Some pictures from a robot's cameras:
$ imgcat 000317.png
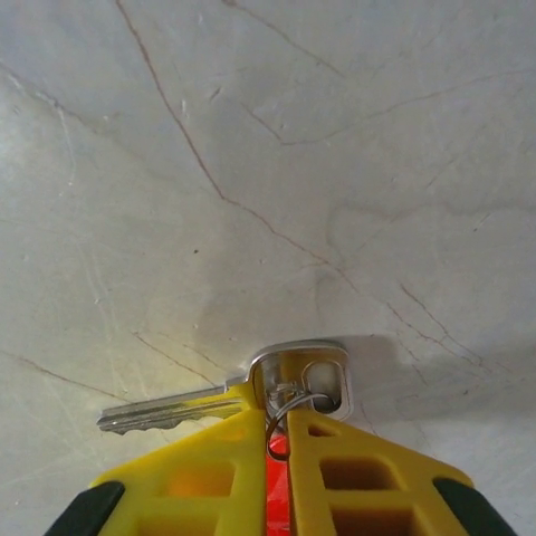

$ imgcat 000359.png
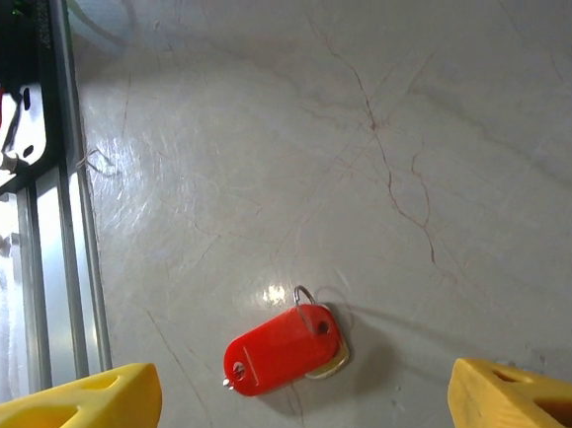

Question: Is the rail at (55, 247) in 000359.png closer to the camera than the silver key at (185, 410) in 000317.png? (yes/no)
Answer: No

